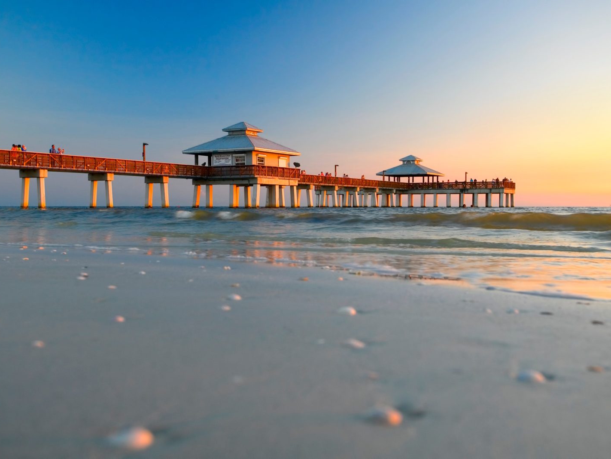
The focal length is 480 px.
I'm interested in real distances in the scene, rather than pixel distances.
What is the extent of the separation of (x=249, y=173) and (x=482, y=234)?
2923cm

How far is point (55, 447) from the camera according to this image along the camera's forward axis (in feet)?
3.99

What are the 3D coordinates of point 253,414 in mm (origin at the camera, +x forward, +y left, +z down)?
(1380, 150, 528)

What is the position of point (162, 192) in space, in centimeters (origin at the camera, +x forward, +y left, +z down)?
(3752, 1113, -291)

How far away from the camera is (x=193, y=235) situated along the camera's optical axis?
11.2m

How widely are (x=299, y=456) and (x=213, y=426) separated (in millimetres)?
268

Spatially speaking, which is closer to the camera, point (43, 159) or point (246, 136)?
point (43, 159)

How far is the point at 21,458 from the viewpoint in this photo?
1173mm

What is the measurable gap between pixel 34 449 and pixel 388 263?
473 centimetres

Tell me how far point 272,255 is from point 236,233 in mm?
5542

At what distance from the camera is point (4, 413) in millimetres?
1383

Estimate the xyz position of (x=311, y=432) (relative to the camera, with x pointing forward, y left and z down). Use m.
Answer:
(1.29, -0.02, 0.54)

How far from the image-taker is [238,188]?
41.7 metres

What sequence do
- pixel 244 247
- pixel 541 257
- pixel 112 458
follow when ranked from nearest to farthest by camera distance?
pixel 112 458 < pixel 541 257 < pixel 244 247

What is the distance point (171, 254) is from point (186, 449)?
5.63 m

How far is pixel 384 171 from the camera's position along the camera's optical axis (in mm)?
68199

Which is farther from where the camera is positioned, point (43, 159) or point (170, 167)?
point (170, 167)

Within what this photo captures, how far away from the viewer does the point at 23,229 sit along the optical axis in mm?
13394

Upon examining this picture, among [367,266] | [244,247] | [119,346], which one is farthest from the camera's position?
[244,247]

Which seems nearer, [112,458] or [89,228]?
[112,458]

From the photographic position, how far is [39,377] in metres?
1.65

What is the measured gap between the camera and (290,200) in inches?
1812

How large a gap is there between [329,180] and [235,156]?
13194mm
